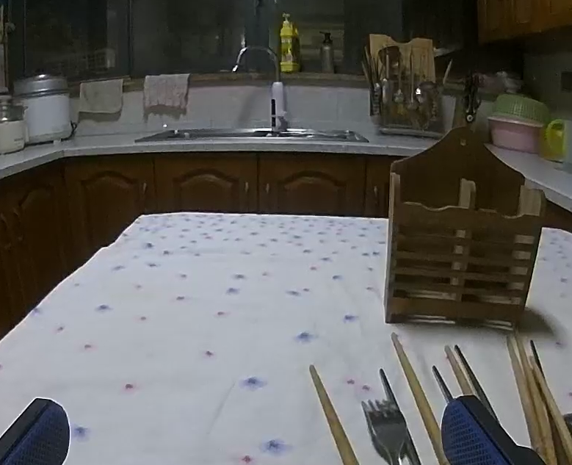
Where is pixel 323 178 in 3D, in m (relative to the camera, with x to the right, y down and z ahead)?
(0.122, -0.175, 1.468)

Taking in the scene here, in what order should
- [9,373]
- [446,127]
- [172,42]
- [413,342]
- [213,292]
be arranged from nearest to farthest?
[9,373], [413,342], [213,292], [446,127], [172,42]

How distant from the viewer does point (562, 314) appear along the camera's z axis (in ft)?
1.399

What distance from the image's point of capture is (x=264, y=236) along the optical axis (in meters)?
0.659

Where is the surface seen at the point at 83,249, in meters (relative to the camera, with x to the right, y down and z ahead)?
(-0.749, 0.054, 1.565)

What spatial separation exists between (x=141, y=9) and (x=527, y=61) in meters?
1.919

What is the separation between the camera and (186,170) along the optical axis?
1476 mm

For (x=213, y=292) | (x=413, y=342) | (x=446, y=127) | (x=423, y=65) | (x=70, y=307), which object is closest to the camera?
(x=413, y=342)

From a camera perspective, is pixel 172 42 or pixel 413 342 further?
pixel 172 42

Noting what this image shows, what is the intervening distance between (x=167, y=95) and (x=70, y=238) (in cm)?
78.1

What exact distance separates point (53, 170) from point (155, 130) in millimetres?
636

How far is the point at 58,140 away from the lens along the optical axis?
1.742 meters

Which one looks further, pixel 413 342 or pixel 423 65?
pixel 423 65

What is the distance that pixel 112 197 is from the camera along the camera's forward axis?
1507mm

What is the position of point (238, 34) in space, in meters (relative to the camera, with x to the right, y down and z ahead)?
(-0.212, -0.943, 2.009)

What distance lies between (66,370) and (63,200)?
1366mm

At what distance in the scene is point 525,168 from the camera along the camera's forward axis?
1.158m

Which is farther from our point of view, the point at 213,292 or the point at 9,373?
the point at 213,292

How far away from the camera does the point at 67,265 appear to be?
1539mm

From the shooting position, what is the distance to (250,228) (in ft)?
2.277

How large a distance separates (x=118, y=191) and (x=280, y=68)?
86.1 centimetres

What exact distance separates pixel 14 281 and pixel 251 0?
1616 millimetres

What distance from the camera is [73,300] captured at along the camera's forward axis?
0.432m
